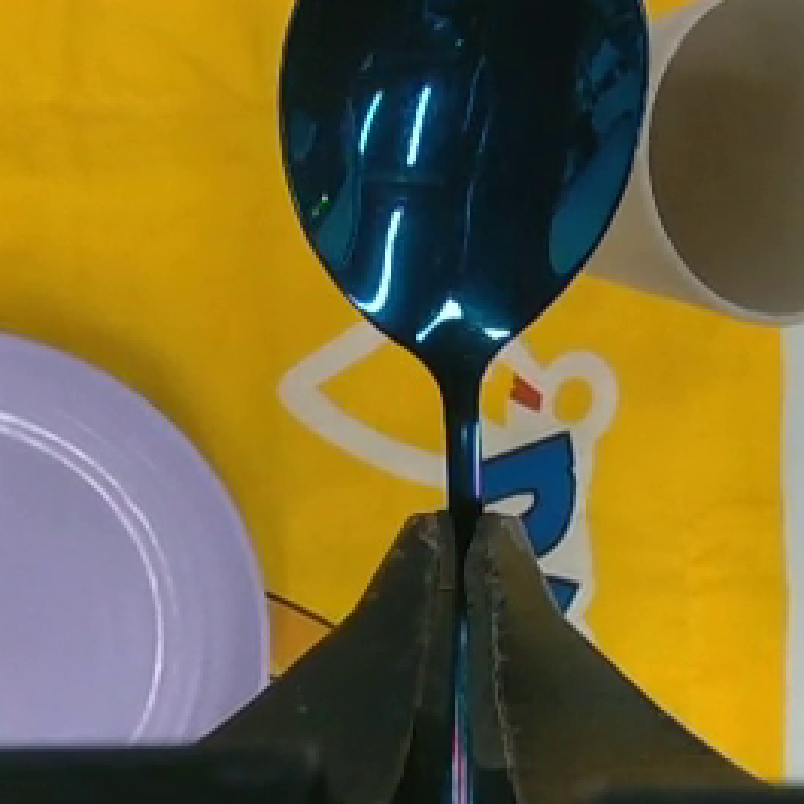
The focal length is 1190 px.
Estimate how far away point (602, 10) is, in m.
0.132
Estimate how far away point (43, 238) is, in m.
0.349
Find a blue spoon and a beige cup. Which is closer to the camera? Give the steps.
Blue spoon: pixel (462, 77), depth: about 13.3 cm
Beige cup: pixel (775, 180), depth: about 35.0 cm
Compare the depths: 13.3 < 35.0
Closer to the camera: blue spoon
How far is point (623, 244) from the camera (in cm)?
31.9
